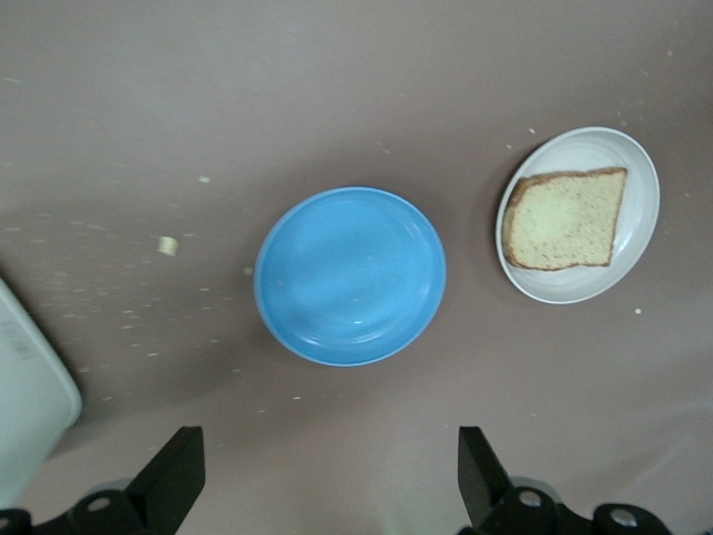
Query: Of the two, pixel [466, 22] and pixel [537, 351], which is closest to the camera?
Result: Pixel [466, 22] is in front.
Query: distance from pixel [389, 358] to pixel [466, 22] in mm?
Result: My estimate is 361 mm.
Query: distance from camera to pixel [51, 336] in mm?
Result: It's 432 mm away.
